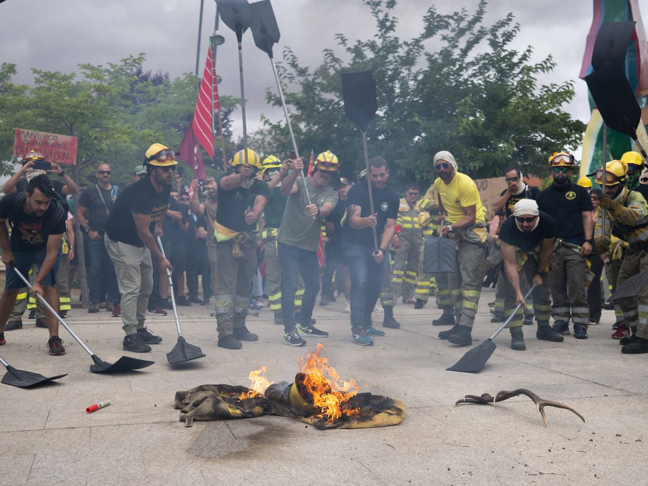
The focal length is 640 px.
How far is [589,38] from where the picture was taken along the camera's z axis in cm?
1036

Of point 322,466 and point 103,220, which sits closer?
point 322,466

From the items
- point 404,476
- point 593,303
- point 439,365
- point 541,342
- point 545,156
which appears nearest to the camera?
point 404,476

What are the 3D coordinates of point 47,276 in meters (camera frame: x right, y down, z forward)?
(-2.72, 0.33, 6.28)

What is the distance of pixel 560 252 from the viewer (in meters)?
7.73

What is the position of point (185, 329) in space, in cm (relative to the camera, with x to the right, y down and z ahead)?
(-177, 110, 814)

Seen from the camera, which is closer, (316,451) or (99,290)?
(316,451)

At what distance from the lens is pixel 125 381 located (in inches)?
199

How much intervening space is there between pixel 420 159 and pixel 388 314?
26.7 feet

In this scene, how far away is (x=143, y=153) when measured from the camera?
2296 centimetres

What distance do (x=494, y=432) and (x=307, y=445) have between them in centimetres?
115

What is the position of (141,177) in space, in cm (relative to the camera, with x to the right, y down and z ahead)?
(-188, -67, 657)

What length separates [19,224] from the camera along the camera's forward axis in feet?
20.8

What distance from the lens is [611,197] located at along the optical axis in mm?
7156

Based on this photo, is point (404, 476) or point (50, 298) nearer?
point (404, 476)

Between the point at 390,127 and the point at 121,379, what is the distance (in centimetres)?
1206

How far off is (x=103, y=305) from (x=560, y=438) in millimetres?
8048

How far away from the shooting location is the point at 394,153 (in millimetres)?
16304

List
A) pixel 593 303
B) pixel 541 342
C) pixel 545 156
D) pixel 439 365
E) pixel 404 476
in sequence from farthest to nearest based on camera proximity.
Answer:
pixel 545 156, pixel 593 303, pixel 541 342, pixel 439 365, pixel 404 476

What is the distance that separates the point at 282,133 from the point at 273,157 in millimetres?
8612

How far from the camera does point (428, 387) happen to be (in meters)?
5.03

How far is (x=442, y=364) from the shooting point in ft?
19.6

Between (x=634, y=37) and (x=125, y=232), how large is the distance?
313 inches
